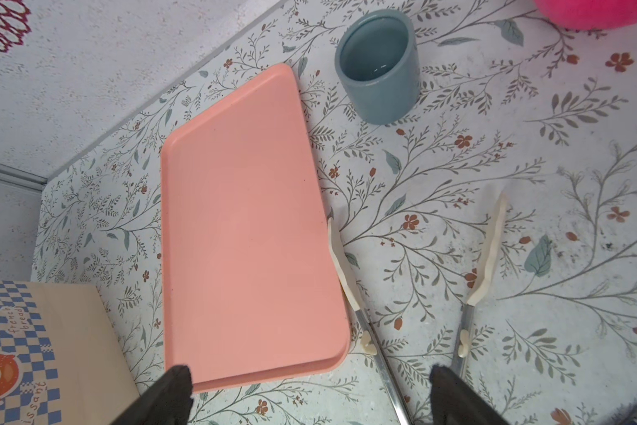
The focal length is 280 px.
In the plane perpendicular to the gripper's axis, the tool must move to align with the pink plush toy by 21 cm right and 13 cm up.
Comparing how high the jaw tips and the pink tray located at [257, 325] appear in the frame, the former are lower.
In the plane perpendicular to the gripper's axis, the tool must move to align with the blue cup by 7 cm right and 11 cm up.
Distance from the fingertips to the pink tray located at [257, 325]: 26 cm.
